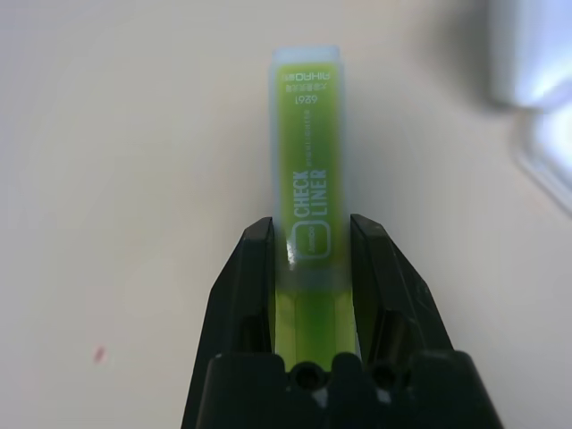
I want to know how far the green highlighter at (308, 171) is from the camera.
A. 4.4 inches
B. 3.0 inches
A. 4.4 inches
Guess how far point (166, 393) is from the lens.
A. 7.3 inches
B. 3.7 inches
A. 7.3 inches
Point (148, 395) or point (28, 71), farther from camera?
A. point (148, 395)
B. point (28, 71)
B. point (28, 71)
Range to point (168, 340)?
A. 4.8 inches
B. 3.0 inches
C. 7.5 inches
C. 7.5 inches
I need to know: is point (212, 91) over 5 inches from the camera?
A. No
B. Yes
B. Yes
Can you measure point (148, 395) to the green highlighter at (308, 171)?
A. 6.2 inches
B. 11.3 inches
A. 6.2 inches
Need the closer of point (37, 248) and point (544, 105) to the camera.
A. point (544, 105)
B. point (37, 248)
A. point (544, 105)
